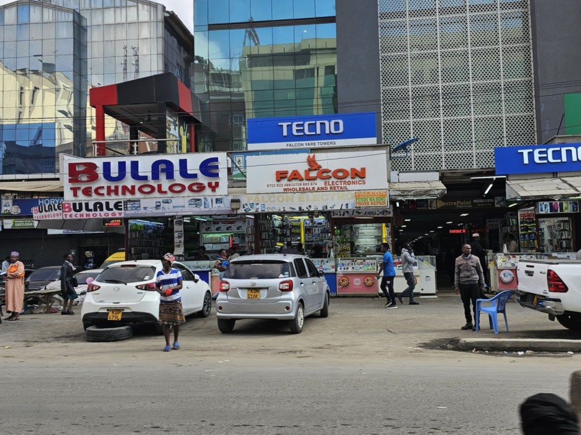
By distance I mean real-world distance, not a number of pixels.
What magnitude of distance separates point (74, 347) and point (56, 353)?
79 cm

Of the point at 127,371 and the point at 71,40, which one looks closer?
the point at 127,371

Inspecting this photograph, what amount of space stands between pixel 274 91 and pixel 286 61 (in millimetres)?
2037

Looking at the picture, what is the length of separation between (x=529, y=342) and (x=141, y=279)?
26.8 feet

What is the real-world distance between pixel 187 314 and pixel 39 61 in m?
48.1

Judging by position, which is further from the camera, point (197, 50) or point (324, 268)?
point (197, 50)

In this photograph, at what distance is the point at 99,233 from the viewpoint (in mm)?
42038

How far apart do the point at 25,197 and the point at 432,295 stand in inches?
1197

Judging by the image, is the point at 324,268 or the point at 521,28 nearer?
the point at 324,268

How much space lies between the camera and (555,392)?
6943mm

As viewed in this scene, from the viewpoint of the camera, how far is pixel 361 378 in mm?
8224

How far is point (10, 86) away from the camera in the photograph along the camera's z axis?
56.0 m

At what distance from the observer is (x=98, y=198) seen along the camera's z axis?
74.2ft

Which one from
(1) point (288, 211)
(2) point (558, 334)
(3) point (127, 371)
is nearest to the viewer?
(3) point (127, 371)

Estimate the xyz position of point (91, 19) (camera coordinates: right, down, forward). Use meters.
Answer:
(-19.33, -19.25, 59.55)

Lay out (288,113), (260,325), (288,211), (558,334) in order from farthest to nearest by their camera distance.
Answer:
1. (288,113)
2. (288,211)
3. (260,325)
4. (558,334)

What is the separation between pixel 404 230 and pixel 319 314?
21476 millimetres

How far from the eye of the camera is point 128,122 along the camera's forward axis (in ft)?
98.2

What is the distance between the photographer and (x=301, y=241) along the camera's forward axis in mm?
24598

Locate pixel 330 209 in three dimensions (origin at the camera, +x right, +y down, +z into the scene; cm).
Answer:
(140, -28, 2079)

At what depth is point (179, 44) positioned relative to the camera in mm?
64559

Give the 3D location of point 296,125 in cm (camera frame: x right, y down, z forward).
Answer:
(24, -380, 2489)

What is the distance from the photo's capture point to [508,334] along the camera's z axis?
39.8ft
